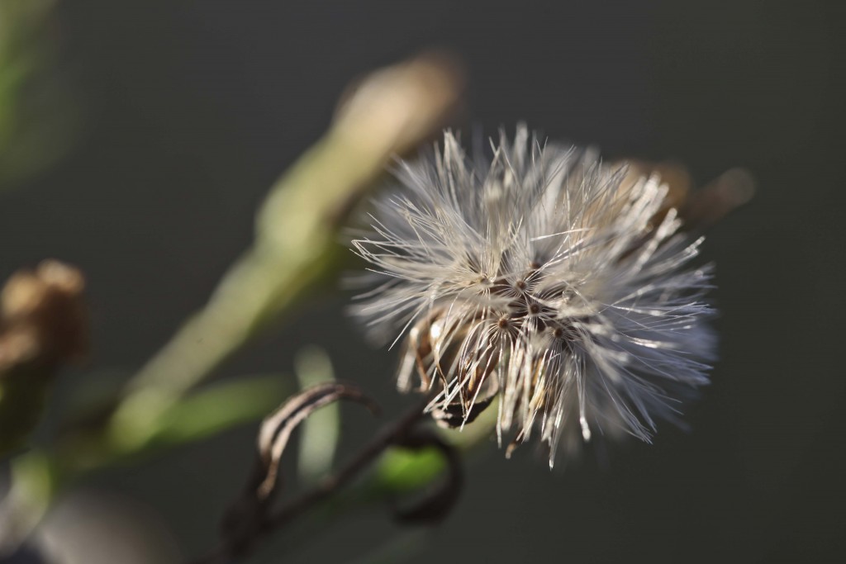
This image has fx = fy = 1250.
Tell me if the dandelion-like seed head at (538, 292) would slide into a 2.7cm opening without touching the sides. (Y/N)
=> Y.
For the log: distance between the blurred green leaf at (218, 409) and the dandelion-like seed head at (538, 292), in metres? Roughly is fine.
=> 0.02m.
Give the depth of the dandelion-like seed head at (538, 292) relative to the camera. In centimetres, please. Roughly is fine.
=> 5cm.
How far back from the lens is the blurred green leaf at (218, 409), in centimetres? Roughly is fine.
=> 6cm.
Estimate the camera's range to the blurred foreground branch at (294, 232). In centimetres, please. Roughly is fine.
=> 6cm.
